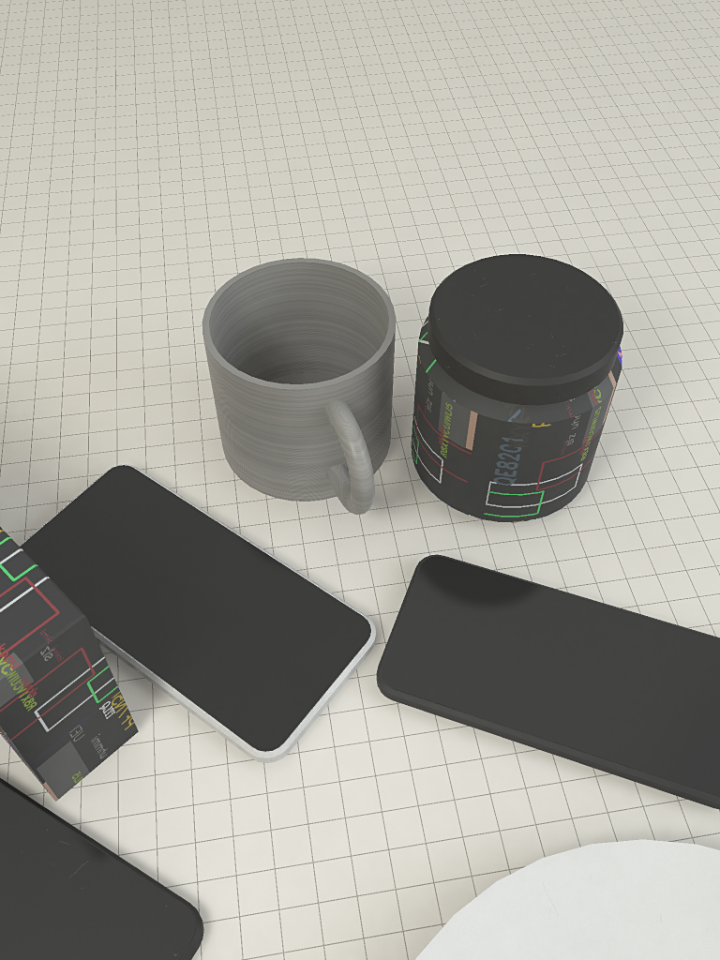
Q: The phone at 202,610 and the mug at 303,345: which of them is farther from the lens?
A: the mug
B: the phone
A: A
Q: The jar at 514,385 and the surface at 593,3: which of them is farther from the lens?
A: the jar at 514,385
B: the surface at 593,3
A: B
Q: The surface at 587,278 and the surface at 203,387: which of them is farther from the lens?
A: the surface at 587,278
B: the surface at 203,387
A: B
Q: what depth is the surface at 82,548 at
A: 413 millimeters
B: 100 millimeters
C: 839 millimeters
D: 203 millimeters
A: A
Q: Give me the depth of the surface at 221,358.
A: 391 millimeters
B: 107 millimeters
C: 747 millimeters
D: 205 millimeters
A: A
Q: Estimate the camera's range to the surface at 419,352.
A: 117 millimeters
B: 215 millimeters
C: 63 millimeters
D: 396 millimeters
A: D
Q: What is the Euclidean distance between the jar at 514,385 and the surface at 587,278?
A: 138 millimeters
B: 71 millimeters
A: B
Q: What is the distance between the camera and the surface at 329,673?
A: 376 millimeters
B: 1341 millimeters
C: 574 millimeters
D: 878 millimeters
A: A
